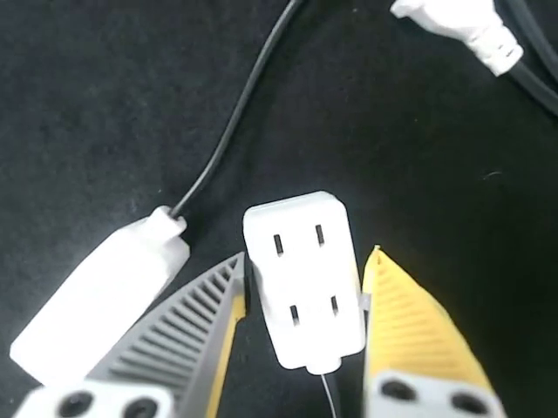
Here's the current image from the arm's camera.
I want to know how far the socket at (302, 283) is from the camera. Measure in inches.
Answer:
approximately 4.4 in
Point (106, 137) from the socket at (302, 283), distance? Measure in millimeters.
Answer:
approximately 74 mm
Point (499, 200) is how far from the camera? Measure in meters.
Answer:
approximately 0.129 m
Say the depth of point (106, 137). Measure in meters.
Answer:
approximately 0.122 m
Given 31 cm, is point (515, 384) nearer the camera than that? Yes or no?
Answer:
yes
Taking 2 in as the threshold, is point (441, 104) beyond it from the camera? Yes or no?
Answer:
yes
